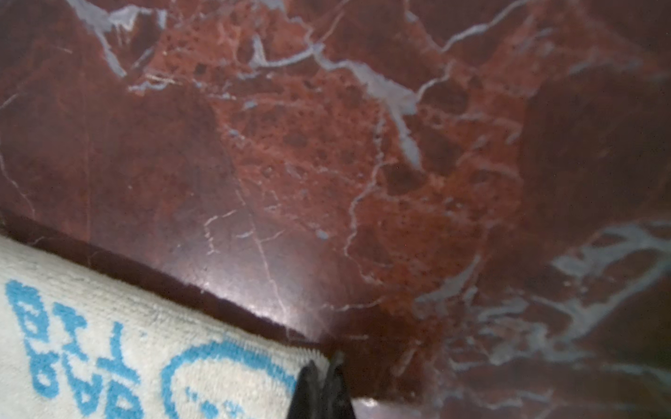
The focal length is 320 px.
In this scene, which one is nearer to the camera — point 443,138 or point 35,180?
point 443,138

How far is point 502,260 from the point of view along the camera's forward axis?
8.2 centimetres

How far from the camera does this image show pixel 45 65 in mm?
94

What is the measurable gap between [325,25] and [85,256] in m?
0.11

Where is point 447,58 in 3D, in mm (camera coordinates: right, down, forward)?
(25, -33, 74)

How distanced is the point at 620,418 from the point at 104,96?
16.3 centimetres

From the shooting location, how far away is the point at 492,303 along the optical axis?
84 mm

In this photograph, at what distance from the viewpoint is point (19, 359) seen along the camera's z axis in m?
0.12

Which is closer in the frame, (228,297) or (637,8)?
(637,8)

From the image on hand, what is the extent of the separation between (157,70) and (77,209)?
0.06 meters

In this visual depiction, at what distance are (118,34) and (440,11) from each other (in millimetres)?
88

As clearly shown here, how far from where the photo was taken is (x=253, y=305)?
0.322 feet

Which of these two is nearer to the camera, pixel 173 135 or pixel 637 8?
pixel 637 8

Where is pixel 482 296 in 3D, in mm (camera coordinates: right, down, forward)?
(37, 21, 84)

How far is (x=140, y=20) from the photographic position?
0.278 ft

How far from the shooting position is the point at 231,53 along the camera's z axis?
8.2 cm

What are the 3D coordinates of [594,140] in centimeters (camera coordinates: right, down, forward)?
(5.6, -1.4, 7.2)

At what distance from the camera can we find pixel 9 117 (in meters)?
0.10

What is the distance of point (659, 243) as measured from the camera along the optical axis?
0.245ft

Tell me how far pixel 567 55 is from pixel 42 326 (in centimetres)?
17.6

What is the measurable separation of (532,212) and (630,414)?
5.4 centimetres
